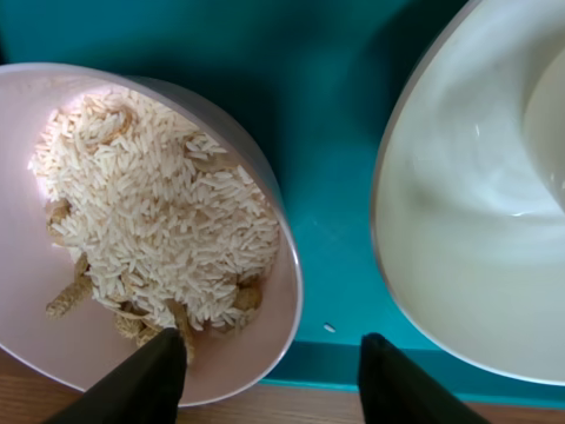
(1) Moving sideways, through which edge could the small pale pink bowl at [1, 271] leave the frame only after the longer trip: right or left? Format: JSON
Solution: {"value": "right"}
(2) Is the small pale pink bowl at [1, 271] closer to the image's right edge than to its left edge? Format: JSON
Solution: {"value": "no"}
